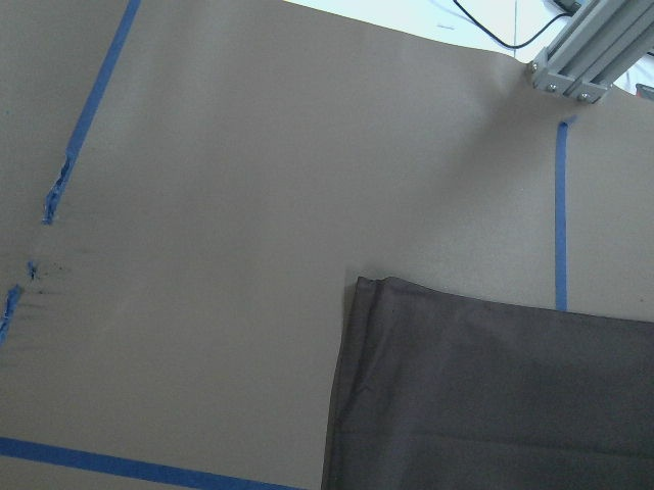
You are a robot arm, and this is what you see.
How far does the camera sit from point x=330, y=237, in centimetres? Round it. 37 centimetres.
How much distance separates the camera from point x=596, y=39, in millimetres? 394 millimetres.
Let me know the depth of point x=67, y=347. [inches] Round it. 12 inches.
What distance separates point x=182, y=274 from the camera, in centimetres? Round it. 34 centimetres.
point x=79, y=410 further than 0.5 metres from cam No.
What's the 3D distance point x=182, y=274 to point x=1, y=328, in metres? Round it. 0.12 metres.
